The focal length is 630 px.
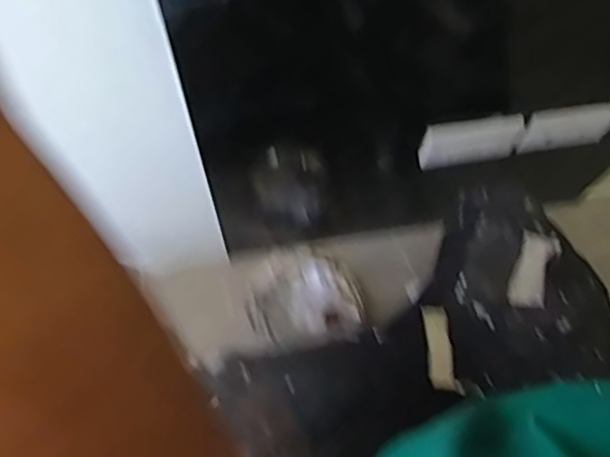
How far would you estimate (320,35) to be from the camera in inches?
37.32

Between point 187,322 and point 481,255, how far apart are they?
421mm

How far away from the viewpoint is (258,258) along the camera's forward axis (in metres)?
0.991

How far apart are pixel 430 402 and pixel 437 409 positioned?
0.036 ft

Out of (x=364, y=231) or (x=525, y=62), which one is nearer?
(x=525, y=62)

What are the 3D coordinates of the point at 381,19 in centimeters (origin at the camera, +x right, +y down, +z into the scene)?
(11.1, -30.4, 91.8)

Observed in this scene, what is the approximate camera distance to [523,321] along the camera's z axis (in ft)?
2.372

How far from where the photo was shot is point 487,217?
30.21 inches

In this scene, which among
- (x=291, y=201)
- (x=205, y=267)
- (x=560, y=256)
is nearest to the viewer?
(x=560, y=256)

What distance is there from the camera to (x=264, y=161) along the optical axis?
1.026 meters

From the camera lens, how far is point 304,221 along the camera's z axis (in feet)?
3.406

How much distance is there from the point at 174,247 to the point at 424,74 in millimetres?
451

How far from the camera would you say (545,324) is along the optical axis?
2.358 feet

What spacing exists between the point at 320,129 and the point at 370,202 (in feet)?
0.468

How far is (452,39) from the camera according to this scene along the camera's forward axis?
0.905 m

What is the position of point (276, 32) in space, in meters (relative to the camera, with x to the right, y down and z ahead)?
(-0.043, -0.296, 0.954)

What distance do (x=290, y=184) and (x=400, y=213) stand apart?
0.187 metres

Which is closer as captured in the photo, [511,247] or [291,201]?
[511,247]

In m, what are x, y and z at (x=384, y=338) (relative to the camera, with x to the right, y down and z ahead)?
(0.093, 0.129, 0.740)

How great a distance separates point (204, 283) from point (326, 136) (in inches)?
11.87

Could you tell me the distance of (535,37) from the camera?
86.1 cm

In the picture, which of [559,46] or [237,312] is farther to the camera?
[237,312]

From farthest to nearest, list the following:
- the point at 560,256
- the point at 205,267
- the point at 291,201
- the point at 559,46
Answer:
the point at 291,201
the point at 205,267
the point at 559,46
the point at 560,256
